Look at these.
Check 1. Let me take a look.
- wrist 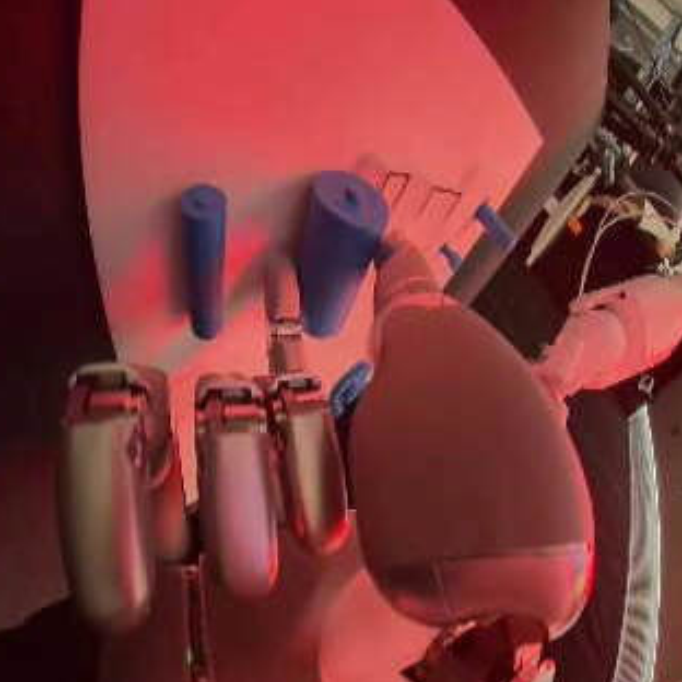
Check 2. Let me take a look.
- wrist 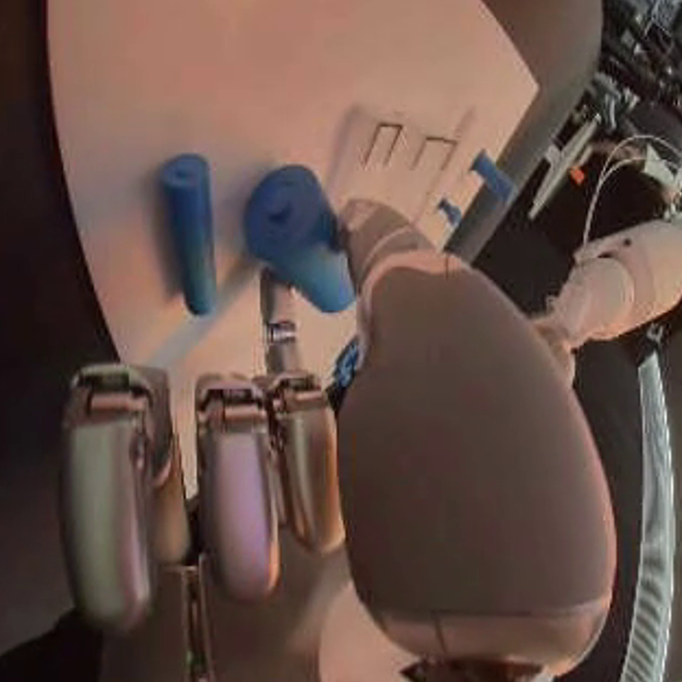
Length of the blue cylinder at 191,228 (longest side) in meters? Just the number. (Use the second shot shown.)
0.048
